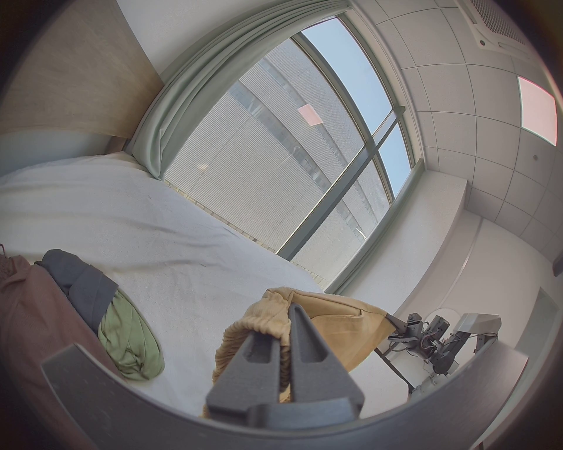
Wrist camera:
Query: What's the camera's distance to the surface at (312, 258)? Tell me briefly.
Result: It's about 1.75m away.
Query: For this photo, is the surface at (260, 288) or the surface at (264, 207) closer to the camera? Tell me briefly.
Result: The nearer one is the surface at (260, 288).
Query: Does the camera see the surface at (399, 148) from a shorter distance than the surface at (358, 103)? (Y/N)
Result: N
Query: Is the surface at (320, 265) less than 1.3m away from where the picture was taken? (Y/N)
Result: N
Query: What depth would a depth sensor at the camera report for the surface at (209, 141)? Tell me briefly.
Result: Depth: 0.94m.
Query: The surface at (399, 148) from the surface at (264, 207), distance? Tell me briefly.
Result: The distance is about 2.22m.
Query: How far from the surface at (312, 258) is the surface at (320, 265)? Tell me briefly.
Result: About 0.21m, straight-line.
